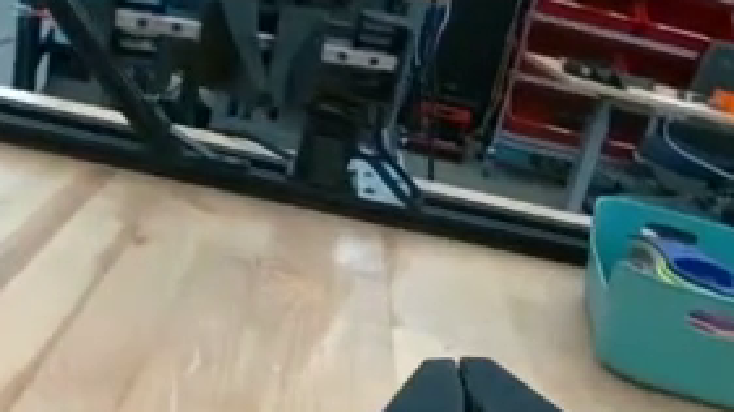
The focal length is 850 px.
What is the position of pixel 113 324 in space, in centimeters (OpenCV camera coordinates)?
(-14.1, 6.6, 46.7)

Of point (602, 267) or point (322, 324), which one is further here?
point (602, 267)

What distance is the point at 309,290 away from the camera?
572 mm

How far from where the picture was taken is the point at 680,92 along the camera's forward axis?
362.4cm

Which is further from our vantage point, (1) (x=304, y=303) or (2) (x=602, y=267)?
(2) (x=602, y=267)

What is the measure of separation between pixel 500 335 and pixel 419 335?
0.210 ft

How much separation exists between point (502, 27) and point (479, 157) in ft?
2.23

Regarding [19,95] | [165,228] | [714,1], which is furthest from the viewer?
[714,1]

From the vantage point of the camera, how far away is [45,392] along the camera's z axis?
1.284 ft

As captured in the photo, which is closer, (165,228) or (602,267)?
(165,228)

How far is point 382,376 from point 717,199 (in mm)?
3547

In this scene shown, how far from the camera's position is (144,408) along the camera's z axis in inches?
15.68

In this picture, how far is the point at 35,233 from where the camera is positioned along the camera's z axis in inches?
22.03

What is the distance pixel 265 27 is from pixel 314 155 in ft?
0.77

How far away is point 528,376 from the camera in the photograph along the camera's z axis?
0.52 m

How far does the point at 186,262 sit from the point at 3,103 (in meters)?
0.29

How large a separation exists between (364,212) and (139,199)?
0.622ft

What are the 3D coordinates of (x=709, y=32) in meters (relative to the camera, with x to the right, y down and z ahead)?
(1.643, -0.832, 4.080)

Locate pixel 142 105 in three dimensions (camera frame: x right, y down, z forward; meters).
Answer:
(-0.189, -0.084, 0.712)

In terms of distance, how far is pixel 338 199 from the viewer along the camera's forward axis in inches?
28.72

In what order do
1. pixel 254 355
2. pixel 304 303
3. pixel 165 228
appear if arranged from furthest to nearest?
pixel 165 228 > pixel 304 303 > pixel 254 355

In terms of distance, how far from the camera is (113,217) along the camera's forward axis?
2.013 feet

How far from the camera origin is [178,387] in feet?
1.39
